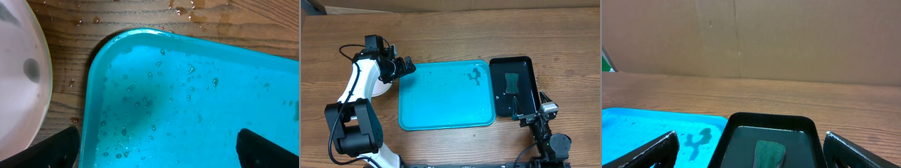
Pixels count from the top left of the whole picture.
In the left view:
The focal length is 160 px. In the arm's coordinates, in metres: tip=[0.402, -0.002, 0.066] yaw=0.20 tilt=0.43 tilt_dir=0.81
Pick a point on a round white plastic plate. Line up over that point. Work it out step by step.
Round white plastic plate: at (11, 103)
Going straight down, the gripper lands at: (132, 98)
Gap right in the picture ≈ -0.093 m
Gap up in the picture ≈ 0.009 m, after correcting for the viewing angle (in raw pixels, the point is below the landing spot)
Picture right, in the arm's axes = (cos(yaw), sin(yaw)) = (cos(0.20), sin(0.20)) = (0.980, 0.199)
Picture up, in the arm's axes = (-sin(yaw), cos(yaw)) = (-0.199, 0.980)
Move = gap right * picture right + gap up * picture up = -0.093 * (0.980, 0.199) + 0.009 * (-0.199, 0.980) = (-0.093, -0.010) m
New position = tip + move = (0.402, -0.002) + (-0.093, -0.010) = (0.309, -0.012) m
Distance to move = sqrt((-0.093)^2 + (-0.010)^2) = 0.094 m
Lined up to begin with (within 0.02 m)? 0.094 >= 0.02, so no
